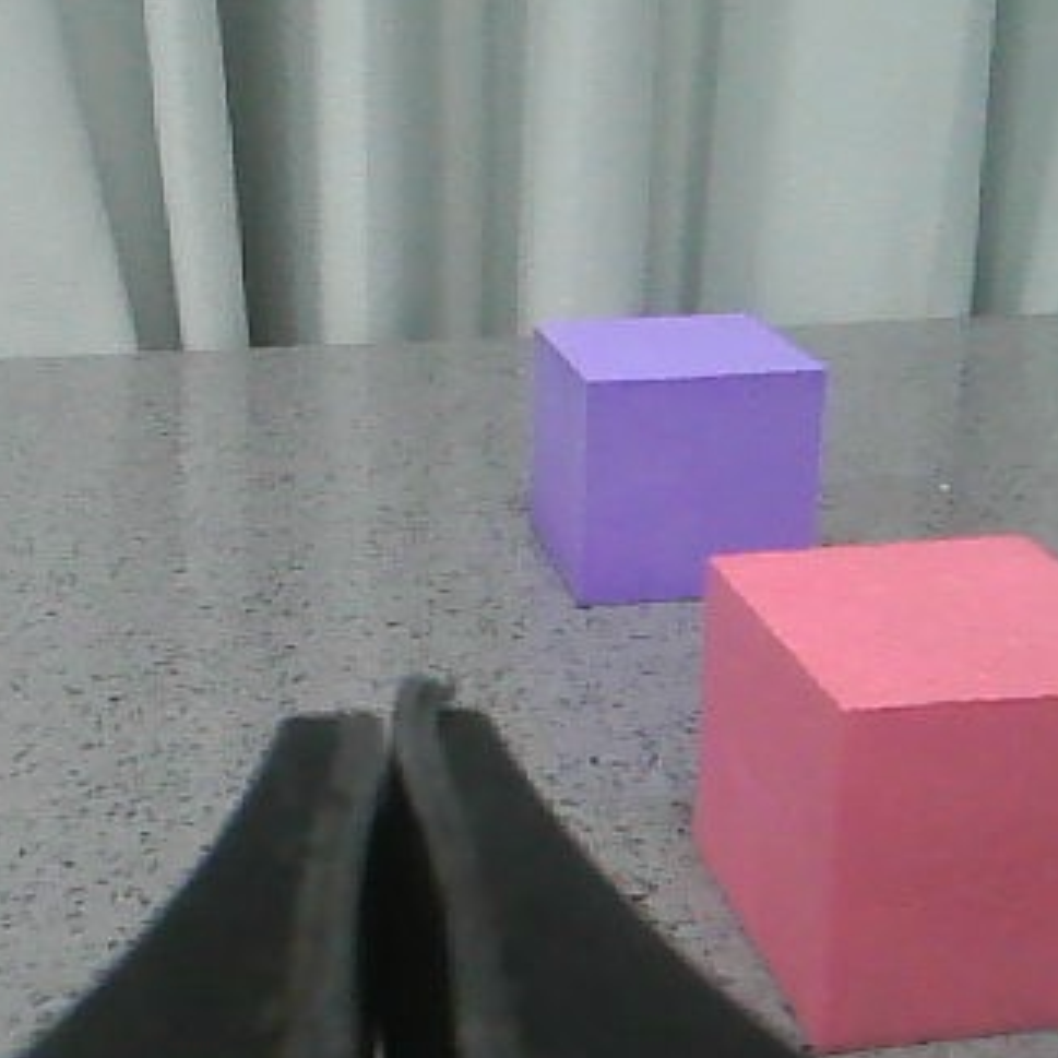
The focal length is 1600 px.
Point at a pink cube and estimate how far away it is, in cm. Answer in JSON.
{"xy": [961, 761], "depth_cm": 23.5}
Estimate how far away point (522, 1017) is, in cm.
7.5
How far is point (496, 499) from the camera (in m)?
0.48
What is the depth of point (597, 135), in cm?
64.6
